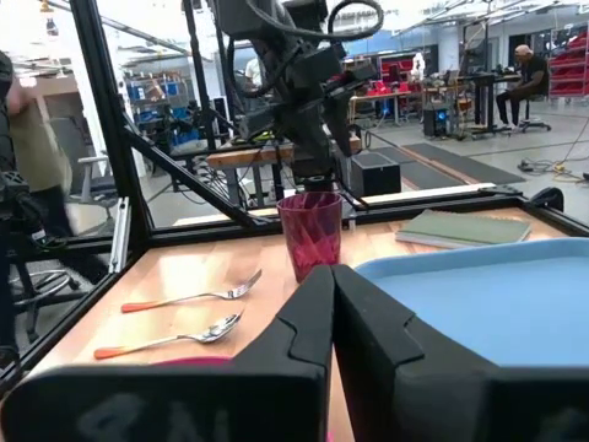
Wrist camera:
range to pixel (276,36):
17.2 in.
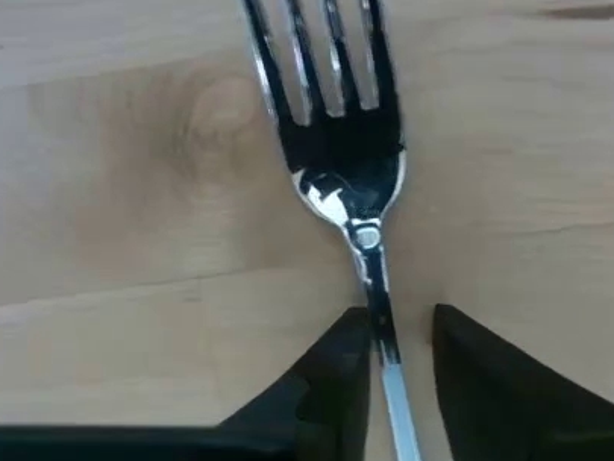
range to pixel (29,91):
4.4 in.
